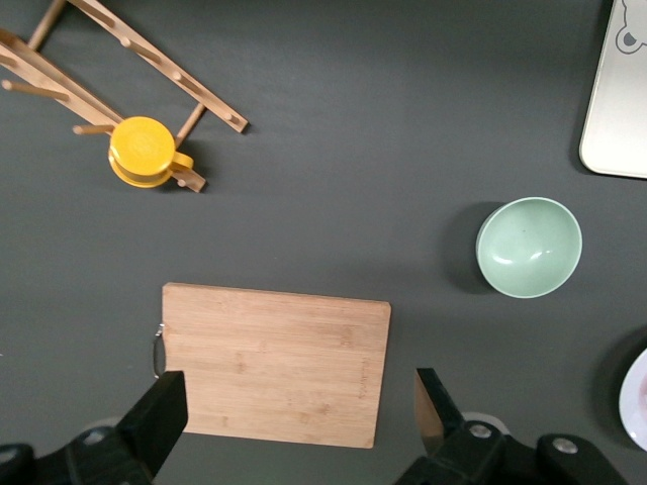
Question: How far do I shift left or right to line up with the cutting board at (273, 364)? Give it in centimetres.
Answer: Probably 6.9 centimetres to the left.

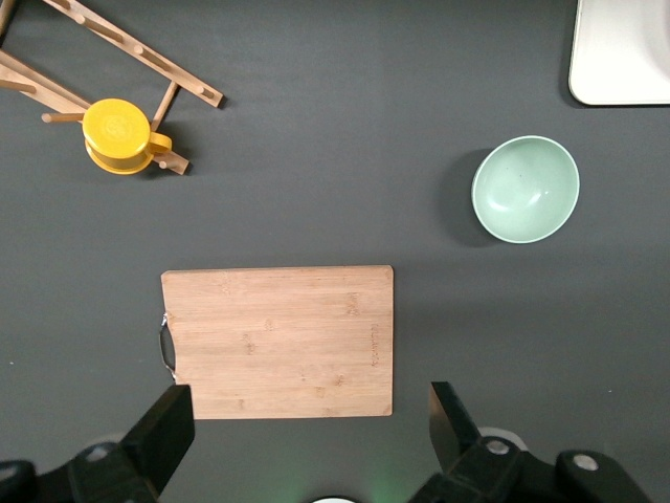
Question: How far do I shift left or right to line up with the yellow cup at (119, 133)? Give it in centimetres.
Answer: Probably 23.0 centimetres to the left.

